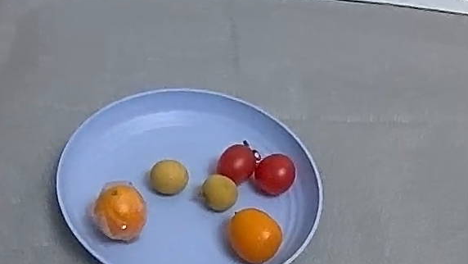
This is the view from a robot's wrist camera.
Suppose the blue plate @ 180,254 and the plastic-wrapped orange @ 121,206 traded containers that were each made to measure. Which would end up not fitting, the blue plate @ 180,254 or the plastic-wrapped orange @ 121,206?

The blue plate.

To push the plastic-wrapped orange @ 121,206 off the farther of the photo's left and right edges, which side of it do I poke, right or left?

Left.

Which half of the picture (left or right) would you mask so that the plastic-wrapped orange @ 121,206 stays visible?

Right.

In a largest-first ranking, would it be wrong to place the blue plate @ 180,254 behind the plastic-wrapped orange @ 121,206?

Yes.

